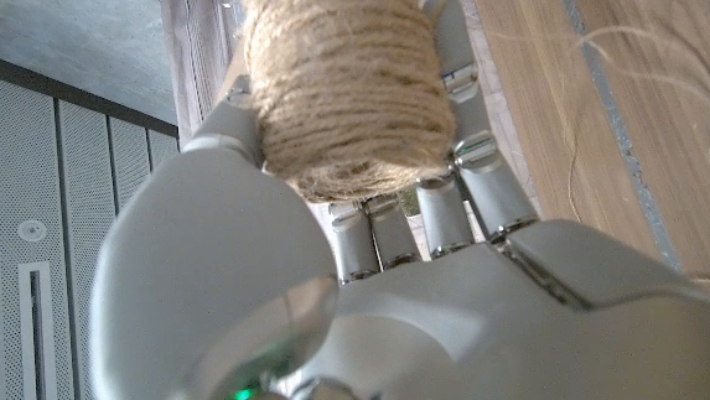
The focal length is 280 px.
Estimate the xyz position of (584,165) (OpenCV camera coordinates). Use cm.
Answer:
(31.3, -4.4, 38.8)

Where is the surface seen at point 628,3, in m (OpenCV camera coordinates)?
(0.253, -0.167, 0.263)

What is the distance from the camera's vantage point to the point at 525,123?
1.721 ft

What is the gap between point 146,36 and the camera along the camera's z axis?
1.05m

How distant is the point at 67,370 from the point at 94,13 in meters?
1.17

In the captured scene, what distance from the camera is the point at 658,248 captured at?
0.992 ft

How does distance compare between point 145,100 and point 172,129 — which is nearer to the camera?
point 145,100

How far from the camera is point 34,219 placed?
96.4 centimetres

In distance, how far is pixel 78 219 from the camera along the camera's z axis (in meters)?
1.09

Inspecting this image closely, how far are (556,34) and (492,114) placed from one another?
223 millimetres

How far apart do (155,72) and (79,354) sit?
3.625 ft

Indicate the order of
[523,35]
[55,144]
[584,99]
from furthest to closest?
[55,144], [523,35], [584,99]

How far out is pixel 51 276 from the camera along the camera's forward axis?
97.4 cm

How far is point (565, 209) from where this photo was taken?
1.530 ft

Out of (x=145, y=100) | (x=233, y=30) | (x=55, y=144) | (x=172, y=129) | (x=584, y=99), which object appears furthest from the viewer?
(x=172, y=129)

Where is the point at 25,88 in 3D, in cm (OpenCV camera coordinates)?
(-128.8, -40.0, 103.0)

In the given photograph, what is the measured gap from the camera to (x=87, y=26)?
37.34 inches

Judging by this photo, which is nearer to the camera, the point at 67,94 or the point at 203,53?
the point at 203,53

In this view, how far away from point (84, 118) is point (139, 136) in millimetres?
248

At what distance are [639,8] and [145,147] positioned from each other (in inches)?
72.62

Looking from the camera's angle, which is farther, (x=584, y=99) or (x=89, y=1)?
(x=89, y=1)

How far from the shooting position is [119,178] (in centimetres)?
128.8

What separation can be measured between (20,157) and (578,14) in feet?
5.30
